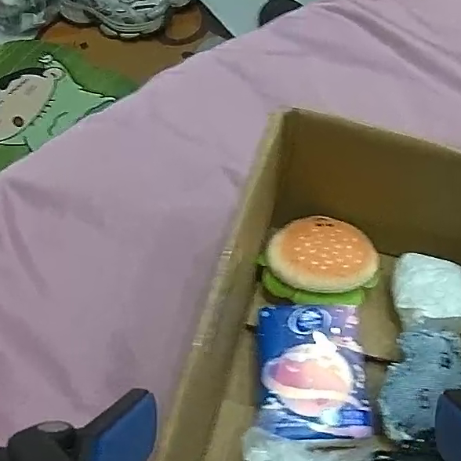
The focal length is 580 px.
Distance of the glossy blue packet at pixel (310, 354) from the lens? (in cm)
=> 28.2cm
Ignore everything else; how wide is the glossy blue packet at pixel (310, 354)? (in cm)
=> 5.1cm
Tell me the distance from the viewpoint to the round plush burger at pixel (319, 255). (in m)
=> 0.306m
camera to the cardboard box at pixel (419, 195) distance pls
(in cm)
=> 30.6cm
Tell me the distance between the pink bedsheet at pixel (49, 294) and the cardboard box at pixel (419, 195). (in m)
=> 0.211m
